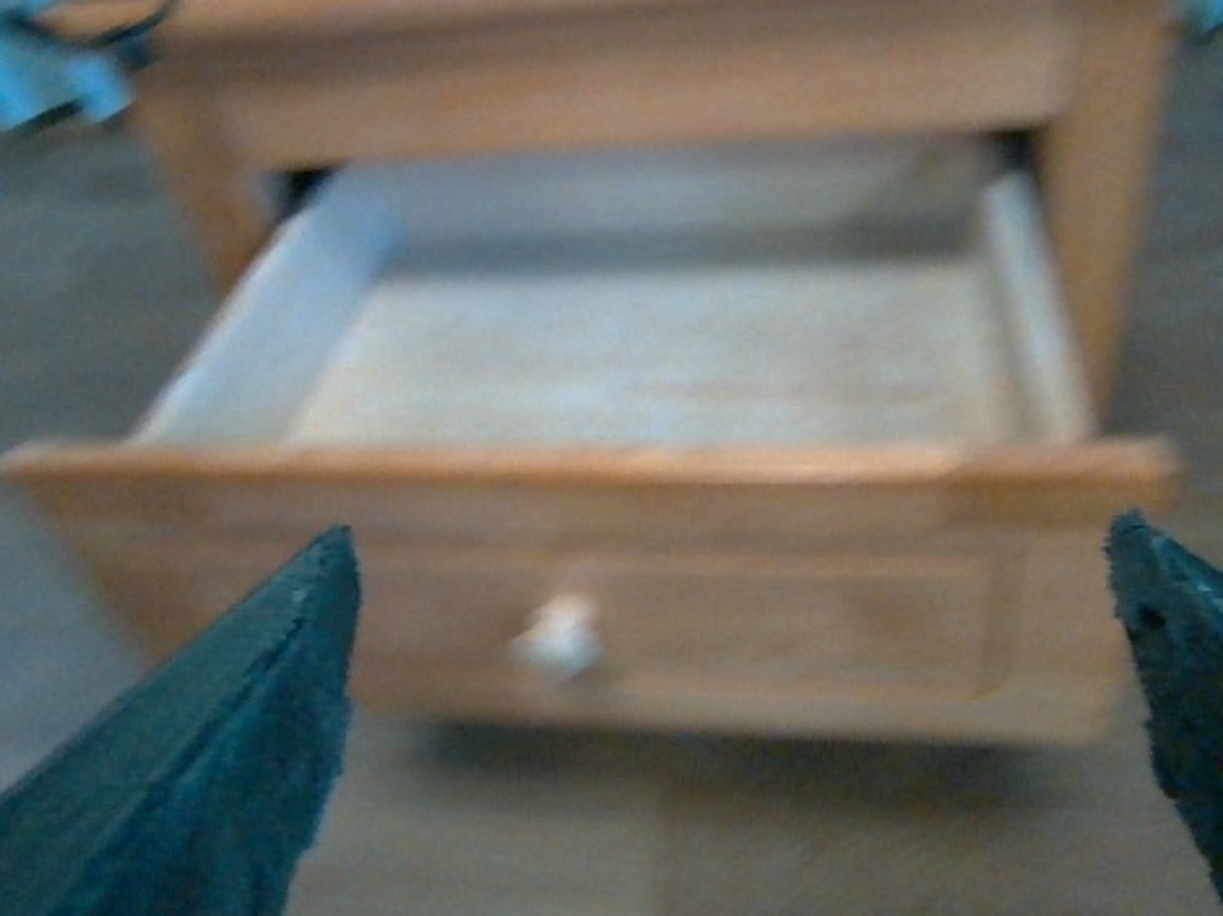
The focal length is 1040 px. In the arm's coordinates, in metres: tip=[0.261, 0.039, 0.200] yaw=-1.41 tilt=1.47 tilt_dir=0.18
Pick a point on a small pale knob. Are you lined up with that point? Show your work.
Small pale knob: pixel (563, 638)
Spot straight below the gripper: below the picture
Gap right in the picture ~ -0.073 m
Gap up in the picture ~ 0.149 m
Picture right, in the arm's axes = (cos(yaw), sin(yaw)) = (cos(-1.41), sin(-1.41)) = (0.160, -0.987)
Picture up, in the arm's axes = (-sin(yaw), cos(yaw)) = (0.987, 0.160)
Move = gap right * picture right + gap up * picture up = -0.073 * (0.160, -0.987) + 0.149 * (0.987, 0.160) = (0.135, 0.096) m
New position = tip + move = (0.261, 0.039) + (0.135, 0.096) = (0.396, 0.135) m
Distance to move = sqrt(0.135**2 + 0.096**2) = 0.166 m
Lined up (within 0.02 m)? 0.166 >= 0.02, so no
